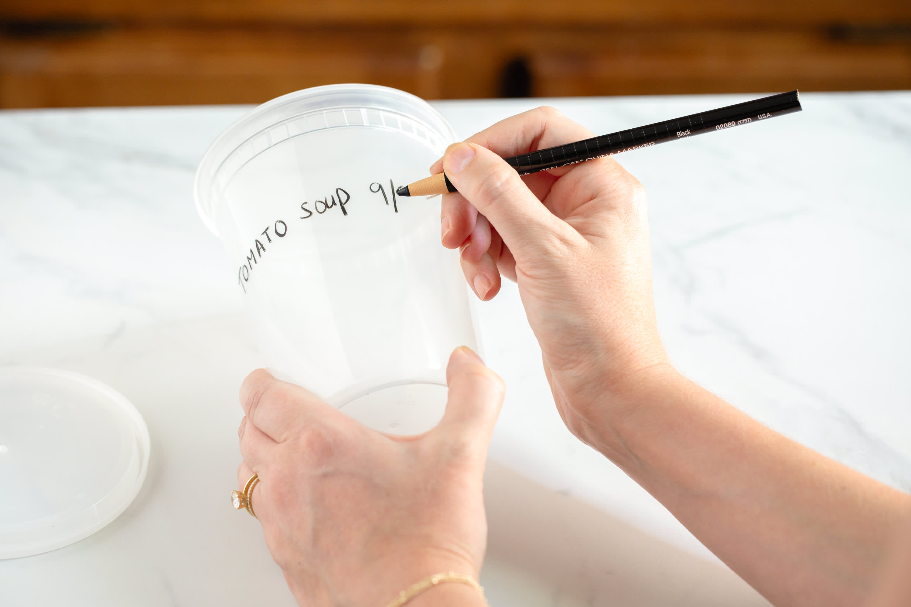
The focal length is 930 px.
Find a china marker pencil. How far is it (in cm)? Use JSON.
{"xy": [629, 139], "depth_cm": 40.2}
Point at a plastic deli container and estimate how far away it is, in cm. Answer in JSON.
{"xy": [342, 249], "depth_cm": 37.1}
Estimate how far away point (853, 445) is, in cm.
42.7
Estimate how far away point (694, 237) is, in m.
0.522
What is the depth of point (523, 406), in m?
0.439
